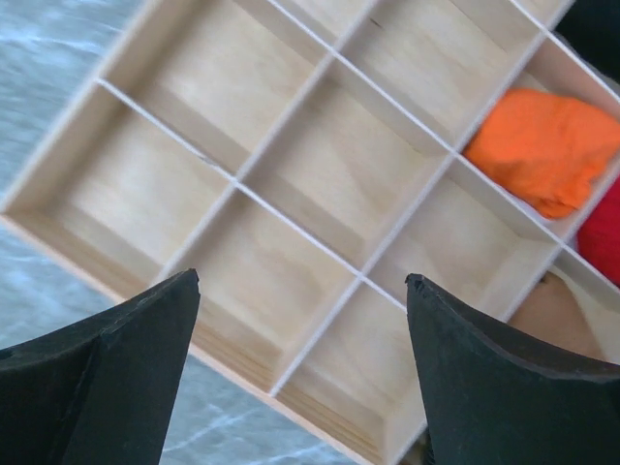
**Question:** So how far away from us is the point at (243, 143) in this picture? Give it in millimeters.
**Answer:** That's 327 millimeters.

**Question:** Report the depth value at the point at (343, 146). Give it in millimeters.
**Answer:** The point at (343, 146) sits about 335 millimeters away.

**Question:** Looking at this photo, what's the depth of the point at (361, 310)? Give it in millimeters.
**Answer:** It's about 350 millimeters away.

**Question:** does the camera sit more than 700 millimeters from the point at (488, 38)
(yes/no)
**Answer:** No.

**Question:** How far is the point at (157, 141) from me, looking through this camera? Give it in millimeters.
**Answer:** Around 321 millimeters.

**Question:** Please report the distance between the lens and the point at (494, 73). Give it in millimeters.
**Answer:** That's 337 millimeters.

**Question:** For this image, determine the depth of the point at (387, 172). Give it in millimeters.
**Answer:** 340 millimeters, roughly.

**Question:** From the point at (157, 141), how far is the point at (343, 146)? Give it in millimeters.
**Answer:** Estimated: 144 millimeters.

